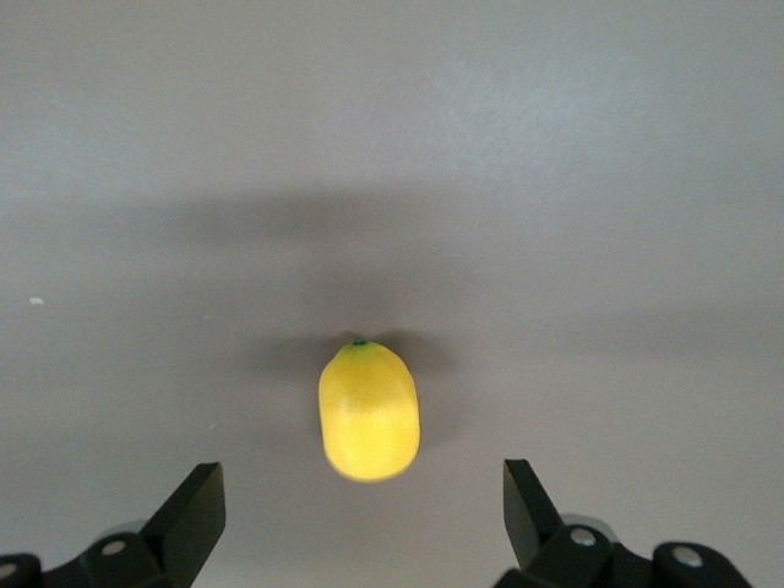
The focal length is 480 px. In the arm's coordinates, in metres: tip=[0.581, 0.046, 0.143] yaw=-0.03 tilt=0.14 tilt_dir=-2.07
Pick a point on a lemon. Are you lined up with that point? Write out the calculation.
Lemon: at (369, 407)
Spot straight below the gripper: (387, 349)
Error right in the picture ≈ -0.008 m
Error up in the picture ≈ -0.023 m
Picture right, in the arm's axes = (cos(yaw), sin(yaw)) = (cos(-0.03), sin(-0.03)) = (1.000, -0.030)
Picture up, in the arm's axes = (-sin(yaw), cos(yaw)) = (0.030, 1.000)
Move = error right * picture right + error up * picture up = -0.008 * (1.000, -0.030) + (-0.023) * (0.030, 1.000) = (-0.009, -0.023) m
Goal = tip + move = (0.581, 0.046) + (-0.009, -0.023) = (0.572, 0.023) m
Distance to move = sqrt((-0.009)^2 + (-0.023)^2) = 0.025 m
Lined up (within 0.02 m)? 0.025 >= 0.02, so no
